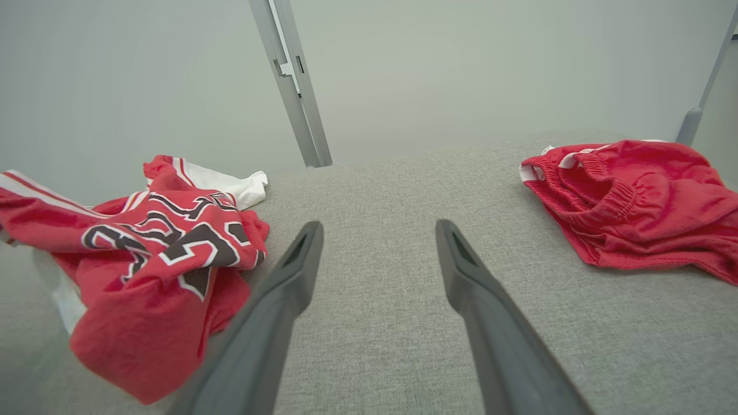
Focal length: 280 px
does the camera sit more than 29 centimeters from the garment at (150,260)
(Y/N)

N

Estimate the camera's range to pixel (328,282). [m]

Pixel (328,282) appears at a camera distance of 0.230 meters.

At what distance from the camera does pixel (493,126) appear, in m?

The range from the camera to pixel (493,126) is 0.696 meters.

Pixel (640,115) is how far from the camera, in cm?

Along the camera's viewing axis, pixel (640,115) is 68.0 centimeters out.

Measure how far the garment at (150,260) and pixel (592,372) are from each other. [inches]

The actual distance between the garment at (150,260) and pixel (592,372) is close to 9.8 inches.

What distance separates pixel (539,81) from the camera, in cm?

Pixel (539,81) has a depth from the camera of 64.0 centimeters.

